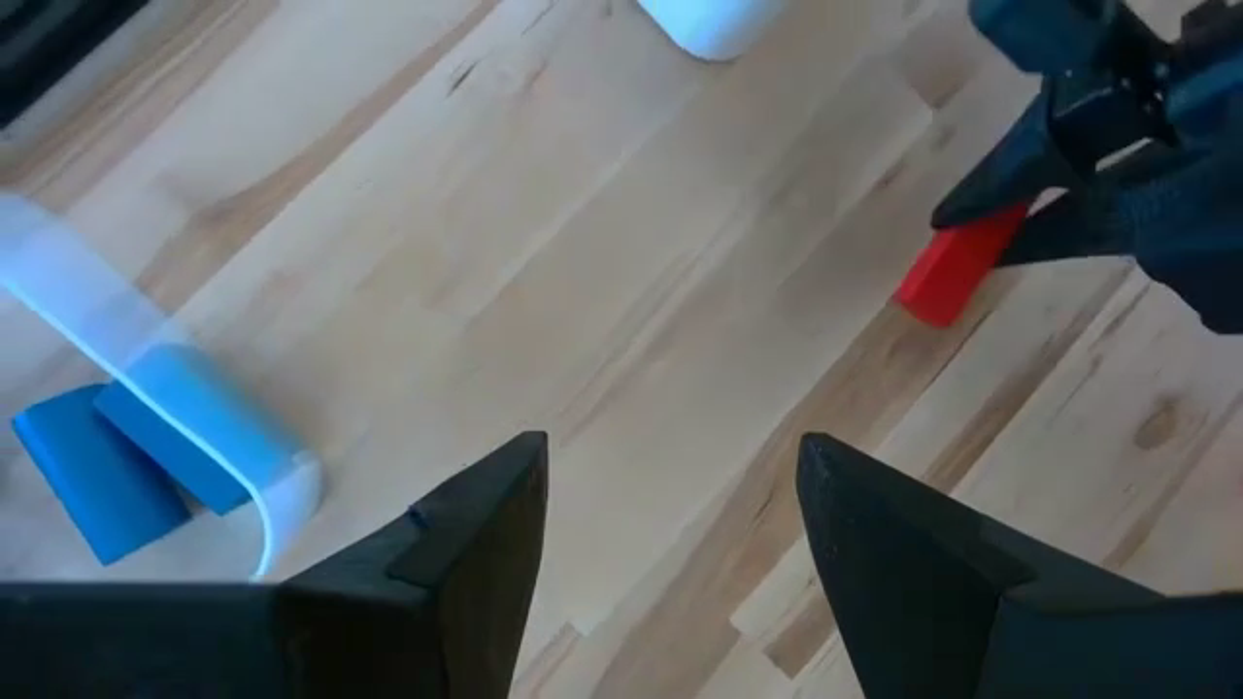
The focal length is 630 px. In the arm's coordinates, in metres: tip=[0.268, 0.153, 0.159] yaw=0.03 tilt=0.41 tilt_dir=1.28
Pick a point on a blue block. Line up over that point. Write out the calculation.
Blue block: at (119, 494)
Going straight down, the gripper lands at: (597, 414)
Offset right in the image ≈ -0.177 m
Offset up in the image ≈ -0.025 m
Image right, in the arm's axes = (cos(yaw), sin(yaw)) = (cos(0.03), sin(0.03)) = (1.000, 0.030)
Image up, in the arm's axes = (-sin(yaw), cos(yaw)) = (-0.030, 1.000)
Move = offset right × image right + offset up × image up = -0.177 × (1.000, 0.030) + (-0.025) × (-0.030, 1.000) = (-0.176, -0.030) m
Target = tip + move = (0.268, 0.153) + (-0.176, -0.030) = (0.092, 0.123) m
Length of the move = √((-0.176)² + (-0.030)²) = 0.179 m
Lined up before moving (within 0.02 m)? 0.179 ≥ 0.02, so no
